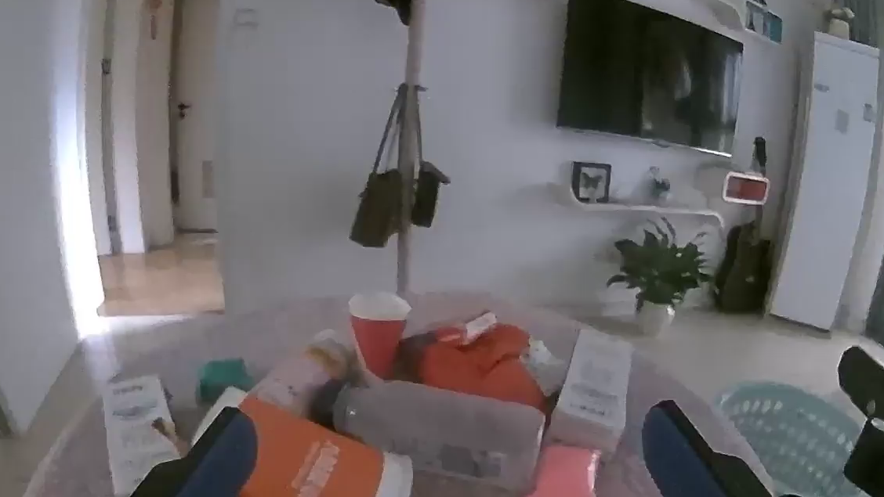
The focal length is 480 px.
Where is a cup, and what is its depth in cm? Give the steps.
Pixel: (378, 314)
Edge pixels: (361, 366), (384, 291)
Span in pixels = √((384 − 361)² + (366 − 291)²) = 78 px
Physical span ≈ 6.5 cm
Depth = focal length × physical span ÷ span in pixels = 480 × 6.5 ÷ 78 = 40.0 cm
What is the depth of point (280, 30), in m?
1.544
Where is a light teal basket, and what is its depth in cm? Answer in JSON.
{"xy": [801, 437], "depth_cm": 54.2}
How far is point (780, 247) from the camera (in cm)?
234.3
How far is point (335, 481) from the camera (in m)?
0.227
